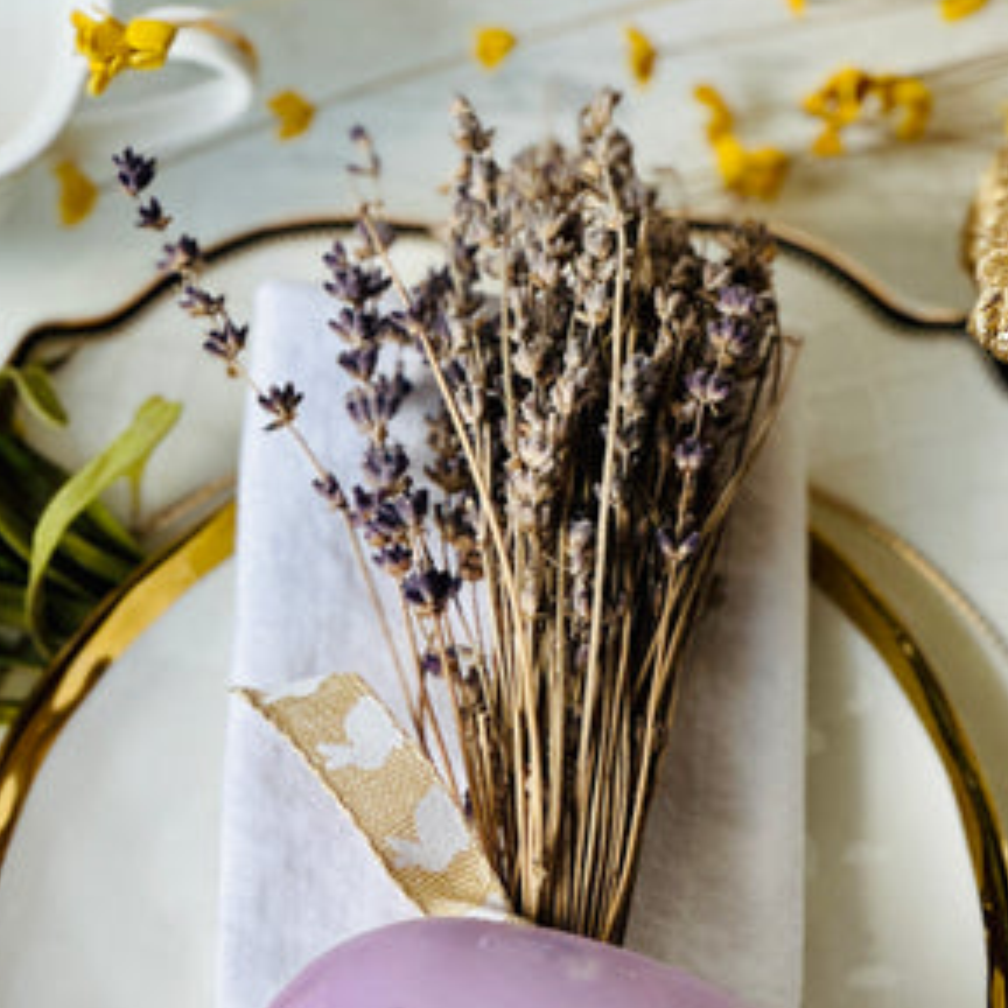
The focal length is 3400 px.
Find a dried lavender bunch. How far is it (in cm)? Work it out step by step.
Location: (540, 481)
Endpoints: (463, 103), (575, 929)
Apparent size = √((575 - 463)² + (929 - 103)²) = 834 px
Actual size ≈ 13.6 cm
Depth = focal length × actual size / apparent size = 3400 × 13.6 / 834 = 55.4 cm
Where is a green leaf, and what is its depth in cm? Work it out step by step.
Location: (92, 488)
Endpoints: (26, 621), (162, 397)
Apparent size = √((162 - 26)² + (621 - 397)²) = 262 px
Actual size ≈ 4.6 cm
Depth = focal length × actual size / apparent size = 3400 × 4.6 / 262 = 59.7 cm
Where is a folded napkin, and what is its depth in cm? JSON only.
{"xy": [309, 894], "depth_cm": 56.7}
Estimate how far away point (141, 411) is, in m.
0.60
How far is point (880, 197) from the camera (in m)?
0.65
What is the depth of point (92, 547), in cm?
60.9
